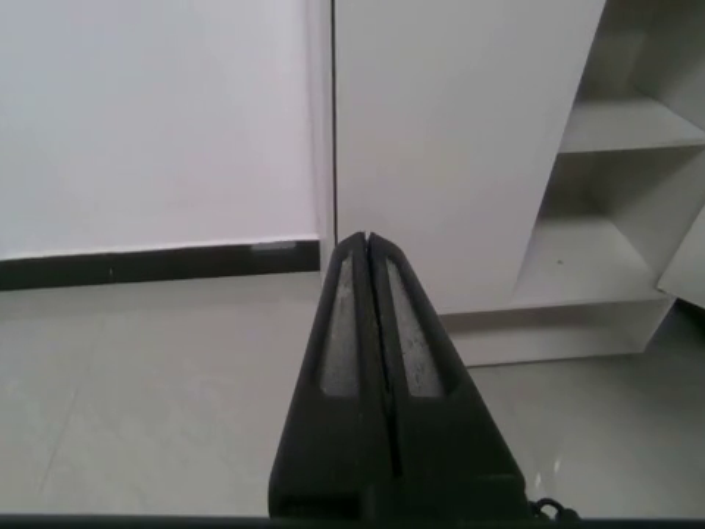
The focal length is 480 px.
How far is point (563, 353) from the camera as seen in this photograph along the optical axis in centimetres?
86.7

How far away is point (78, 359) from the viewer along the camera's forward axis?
804 millimetres

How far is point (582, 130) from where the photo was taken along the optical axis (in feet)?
2.29

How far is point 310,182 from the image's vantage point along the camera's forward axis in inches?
33.84

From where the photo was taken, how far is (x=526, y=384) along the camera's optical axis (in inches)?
32.42

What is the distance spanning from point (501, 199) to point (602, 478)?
17.62 inches

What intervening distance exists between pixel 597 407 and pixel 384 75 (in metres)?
0.64

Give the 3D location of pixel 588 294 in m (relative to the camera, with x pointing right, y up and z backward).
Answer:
(0.369, -0.048, -0.771)

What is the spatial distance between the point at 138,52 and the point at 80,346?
0.51 m

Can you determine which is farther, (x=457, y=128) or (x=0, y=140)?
(x=0, y=140)

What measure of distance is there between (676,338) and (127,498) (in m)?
0.97

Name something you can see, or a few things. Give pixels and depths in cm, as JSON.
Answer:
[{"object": "cabinet", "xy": [461, 147], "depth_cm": 55.5}]

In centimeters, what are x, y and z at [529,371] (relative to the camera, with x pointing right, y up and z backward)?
(30.5, -18.5, -84.5)

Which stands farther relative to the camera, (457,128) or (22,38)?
(22,38)

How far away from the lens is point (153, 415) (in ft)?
2.42

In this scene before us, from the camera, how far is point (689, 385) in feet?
2.75

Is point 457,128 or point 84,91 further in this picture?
point 84,91

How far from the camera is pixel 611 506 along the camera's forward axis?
680mm
